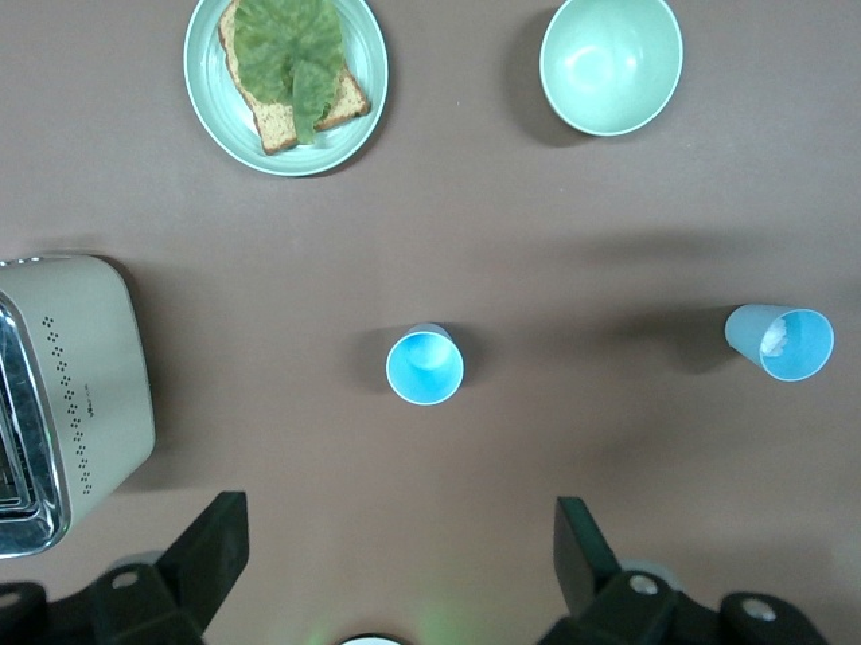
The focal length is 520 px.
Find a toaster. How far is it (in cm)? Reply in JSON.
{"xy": [76, 410], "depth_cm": 46.2}
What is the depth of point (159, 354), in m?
0.596
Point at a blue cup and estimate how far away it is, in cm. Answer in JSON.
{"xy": [425, 362], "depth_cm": 59.6}
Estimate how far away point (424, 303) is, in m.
0.591
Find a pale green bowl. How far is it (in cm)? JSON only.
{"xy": [611, 53], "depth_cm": 52.4}
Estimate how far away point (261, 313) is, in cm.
58.9
